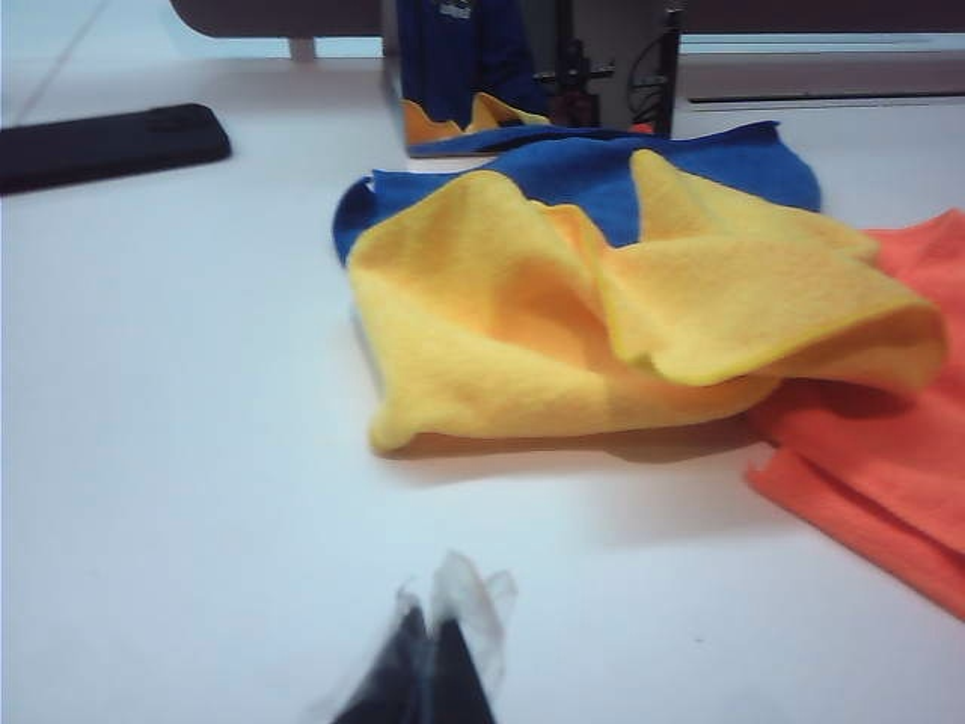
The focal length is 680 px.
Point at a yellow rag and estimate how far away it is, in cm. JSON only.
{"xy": [510, 323], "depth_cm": 29.4}
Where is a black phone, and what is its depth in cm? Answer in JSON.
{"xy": [85, 150], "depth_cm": 42.9}
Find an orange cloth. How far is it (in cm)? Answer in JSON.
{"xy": [869, 460], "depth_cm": 25.1}
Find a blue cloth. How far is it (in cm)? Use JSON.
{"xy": [584, 172], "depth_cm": 43.7}
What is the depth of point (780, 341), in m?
0.237
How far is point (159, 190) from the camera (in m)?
0.417
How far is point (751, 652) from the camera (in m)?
0.209
